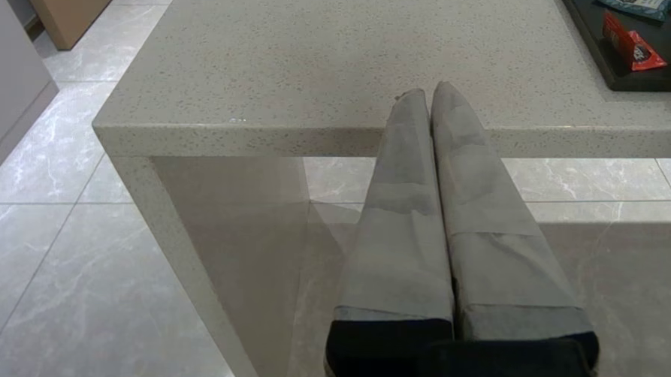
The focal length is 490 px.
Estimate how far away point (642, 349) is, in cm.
113.1
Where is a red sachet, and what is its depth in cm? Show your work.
Location: (642, 58)
Edges: (603, 21), (651, 68)
Apparent size = √((651 - 603)² + (68 - 21)²) = 67 px
Real size ≈ 7.0 cm
Depth = focal length · real size / apparent size = 490 · 7.0 / 67 = 51.2 cm
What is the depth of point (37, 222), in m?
1.378
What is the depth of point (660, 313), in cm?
119.4
